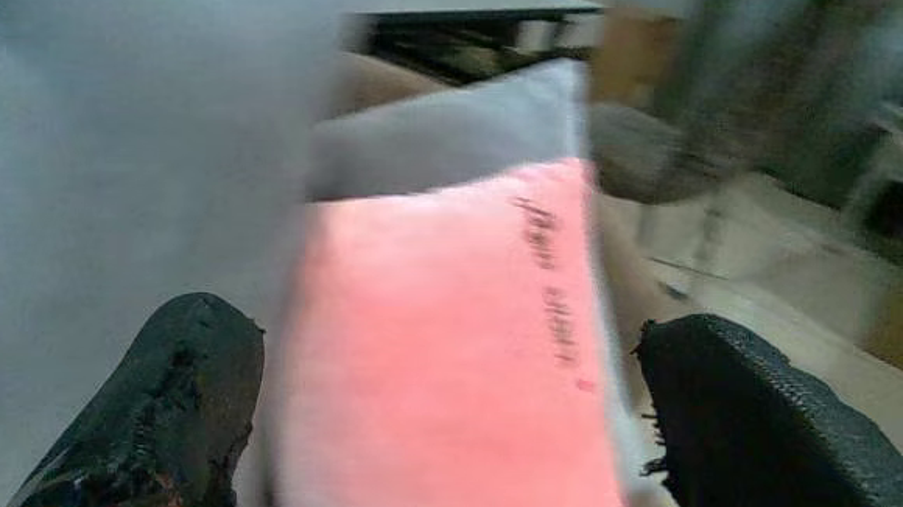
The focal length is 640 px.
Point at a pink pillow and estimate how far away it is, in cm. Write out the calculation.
Position in the image: (466, 374)
Edge pixels: (280, 457), (607, 407)
Size in pixels = sqrt((607 - 280)**2 + (457 - 407)**2) = 331 px
Real size ~ 23.5 cm
Distance = focal length * real size / size in pixels = 640 * 23.5 / 331 = 45.4 cm
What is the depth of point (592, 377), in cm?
45.7
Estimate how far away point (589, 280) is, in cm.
48.2
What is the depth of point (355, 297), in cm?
43.0
